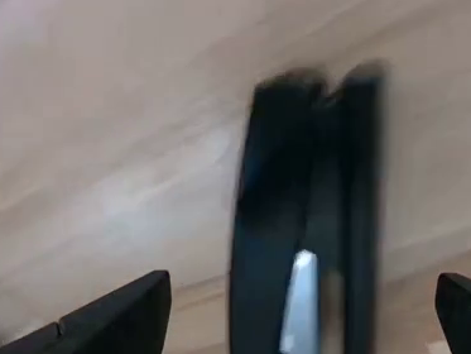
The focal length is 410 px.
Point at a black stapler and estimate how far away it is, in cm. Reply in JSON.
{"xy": [306, 216], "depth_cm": 12.0}
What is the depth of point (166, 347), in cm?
20.1
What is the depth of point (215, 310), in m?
0.182
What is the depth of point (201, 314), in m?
0.185
